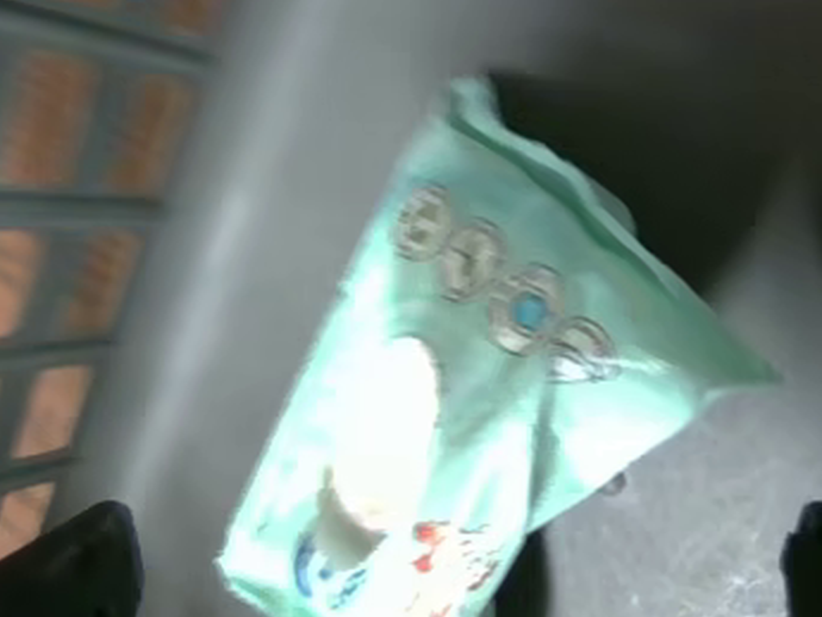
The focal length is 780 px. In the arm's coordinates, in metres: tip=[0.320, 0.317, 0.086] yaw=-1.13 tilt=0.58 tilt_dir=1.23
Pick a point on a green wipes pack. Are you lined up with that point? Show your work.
Green wipes pack: pixel (522, 356)
Spot straight below the gripper: (514, 492)
Offset right in the image ≈ 0.001 m
Offset up in the image ≈ 0.021 m
Image right, in the arm's axes = (cos(yaw), sin(yaw)) = (cos(-1.13), sin(-1.13)) = (0.427, -0.904)
Image up, in the arm's axes = (-sin(yaw), cos(yaw)) = (0.904, 0.427)
Move = offset right × image right + offset up × image up = 0.001 × (0.427, -0.904) + 0.021 × (0.904, 0.427) = (0.019, 0.008) m
New position = tip + move = (0.320, 0.317) + (0.019, 0.008) = (0.339, 0.325) m
Distance to move = √(0.019² + 0.008²) = 0.021 m
Lined up (within 0.02 m)? 0.021 ≥ 0.02, so no
